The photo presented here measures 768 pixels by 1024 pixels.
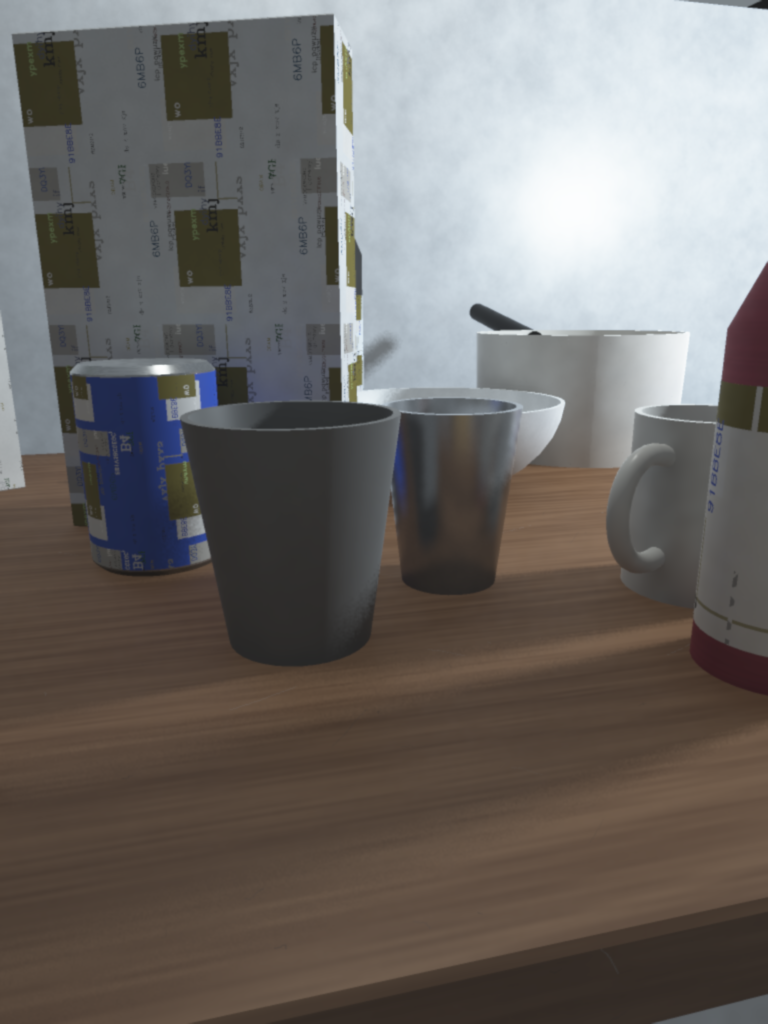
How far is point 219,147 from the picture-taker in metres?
0.401

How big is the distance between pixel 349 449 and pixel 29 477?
0.465m

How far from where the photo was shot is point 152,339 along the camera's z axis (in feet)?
1.426

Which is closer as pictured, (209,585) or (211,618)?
(211,618)

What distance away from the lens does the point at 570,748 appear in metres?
0.231

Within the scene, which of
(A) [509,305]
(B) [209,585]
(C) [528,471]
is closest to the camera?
(B) [209,585]

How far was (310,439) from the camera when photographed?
0.819 feet

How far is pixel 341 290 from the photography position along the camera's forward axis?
1.369ft

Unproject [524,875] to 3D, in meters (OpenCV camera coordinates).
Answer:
(0.035, 0.090, 0.179)

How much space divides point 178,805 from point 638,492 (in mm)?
250

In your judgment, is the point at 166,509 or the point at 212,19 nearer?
the point at 166,509

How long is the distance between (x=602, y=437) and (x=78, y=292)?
43.2cm

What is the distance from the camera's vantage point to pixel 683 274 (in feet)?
3.659

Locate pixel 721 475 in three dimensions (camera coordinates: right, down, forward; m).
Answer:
(0.123, -0.013, 0.263)

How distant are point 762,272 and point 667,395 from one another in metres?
0.415

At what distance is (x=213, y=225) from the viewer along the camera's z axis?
0.412m

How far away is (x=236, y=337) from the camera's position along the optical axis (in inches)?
16.83
